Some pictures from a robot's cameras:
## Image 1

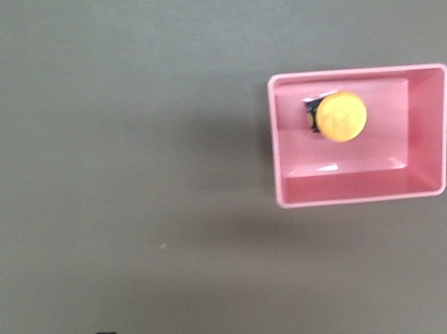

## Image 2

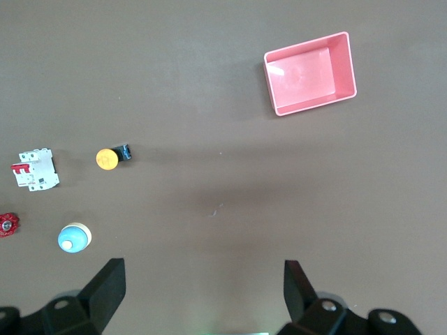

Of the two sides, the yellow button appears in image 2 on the left.
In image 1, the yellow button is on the right.
